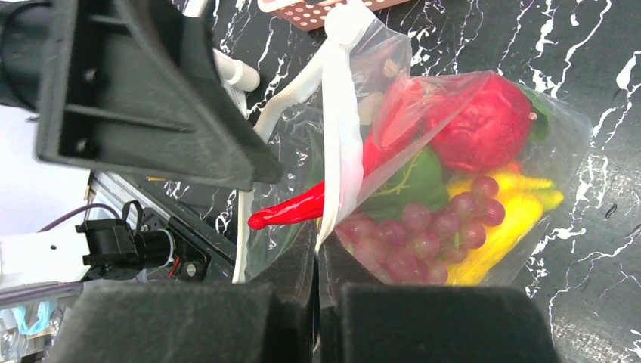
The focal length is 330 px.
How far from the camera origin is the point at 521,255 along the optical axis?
30.0 centimetres

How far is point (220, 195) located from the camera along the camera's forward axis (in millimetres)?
516

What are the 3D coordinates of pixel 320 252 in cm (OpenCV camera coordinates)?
(0.0, 2.2, 10.7)

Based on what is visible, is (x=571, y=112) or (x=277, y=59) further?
(x=277, y=59)

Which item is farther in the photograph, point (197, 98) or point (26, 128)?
point (26, 128)

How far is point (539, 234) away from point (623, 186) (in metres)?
0.072

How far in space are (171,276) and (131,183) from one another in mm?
224

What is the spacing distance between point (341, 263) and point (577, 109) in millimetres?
302

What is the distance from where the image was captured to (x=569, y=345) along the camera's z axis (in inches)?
10.94

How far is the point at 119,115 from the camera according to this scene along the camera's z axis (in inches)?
5.47

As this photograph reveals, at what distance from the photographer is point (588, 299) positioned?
27.3 cm

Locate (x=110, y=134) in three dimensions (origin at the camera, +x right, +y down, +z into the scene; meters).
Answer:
(-0.094, -0.022, 0.146)

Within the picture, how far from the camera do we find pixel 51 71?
0.425ft

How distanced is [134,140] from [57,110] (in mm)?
29

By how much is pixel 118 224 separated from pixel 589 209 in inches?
22.25

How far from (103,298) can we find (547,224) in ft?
1.124

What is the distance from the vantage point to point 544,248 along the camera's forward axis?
11.44 inches

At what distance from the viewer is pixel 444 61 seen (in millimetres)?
345

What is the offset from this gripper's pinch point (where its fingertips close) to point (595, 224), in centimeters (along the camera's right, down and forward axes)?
(23.3, 1.4, 12.4)

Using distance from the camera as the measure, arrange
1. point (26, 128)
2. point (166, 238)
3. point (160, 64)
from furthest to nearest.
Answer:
point (26, 128) > point (166, 238) > point (160, 64)

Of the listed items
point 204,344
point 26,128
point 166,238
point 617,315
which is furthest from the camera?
point 26,128

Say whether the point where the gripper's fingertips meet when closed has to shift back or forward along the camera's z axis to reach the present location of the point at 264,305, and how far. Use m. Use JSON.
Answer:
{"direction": "back", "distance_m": 0.113}

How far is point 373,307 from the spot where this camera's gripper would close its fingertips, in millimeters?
117

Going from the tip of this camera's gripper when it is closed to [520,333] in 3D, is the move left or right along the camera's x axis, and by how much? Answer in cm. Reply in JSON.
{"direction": "right", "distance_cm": 2.1}

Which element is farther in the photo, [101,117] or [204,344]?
[101,117]

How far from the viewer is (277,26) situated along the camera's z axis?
0.471 meters

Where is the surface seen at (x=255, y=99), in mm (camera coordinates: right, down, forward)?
(-97, -127, 485)
